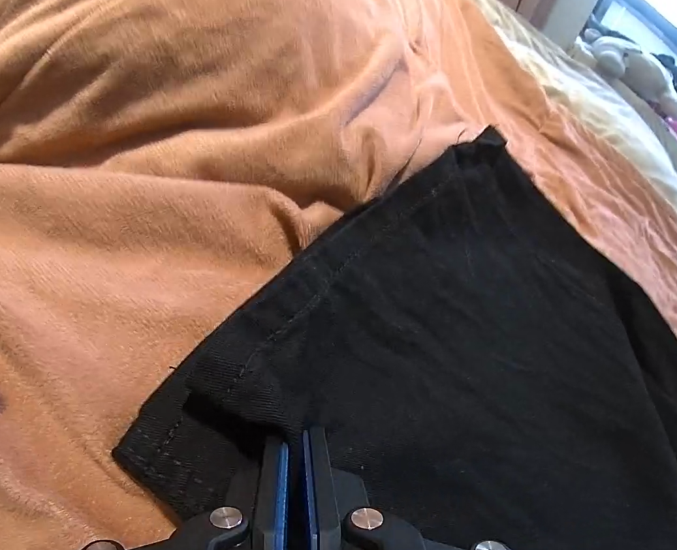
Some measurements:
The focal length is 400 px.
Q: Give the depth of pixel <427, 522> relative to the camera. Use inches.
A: around 4.7 inches
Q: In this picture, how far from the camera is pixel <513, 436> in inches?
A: around 5.9 inches
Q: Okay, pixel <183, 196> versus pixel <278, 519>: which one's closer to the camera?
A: pixel <278, 519>
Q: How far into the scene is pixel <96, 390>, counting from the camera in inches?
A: around 4.2 inches
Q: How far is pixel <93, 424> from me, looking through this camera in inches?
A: around 4.0 inches
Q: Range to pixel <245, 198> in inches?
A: around 7.0 inches
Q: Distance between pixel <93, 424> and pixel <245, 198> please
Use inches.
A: around 4.6 inches
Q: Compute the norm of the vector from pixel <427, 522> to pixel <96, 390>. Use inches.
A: around 4.8 inches
